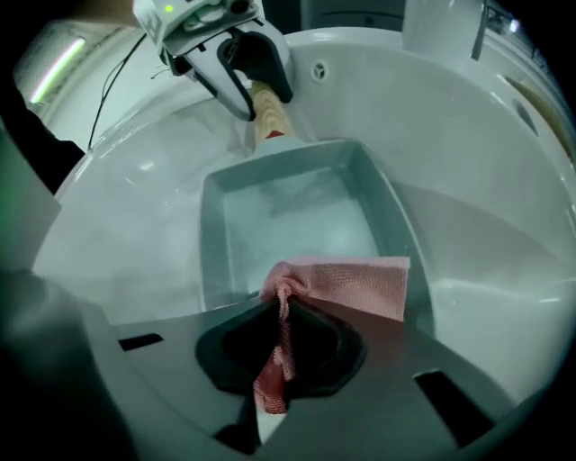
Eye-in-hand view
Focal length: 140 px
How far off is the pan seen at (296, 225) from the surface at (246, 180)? I'd say 7.2 cm.
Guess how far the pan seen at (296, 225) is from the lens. That's 13.1 cm.
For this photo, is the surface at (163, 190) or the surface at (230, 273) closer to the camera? Going with the surface at (230, 273).
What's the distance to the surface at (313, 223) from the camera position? I'd say 13.0 cm.
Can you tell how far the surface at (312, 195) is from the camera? Its depth is about 13.8 cm.
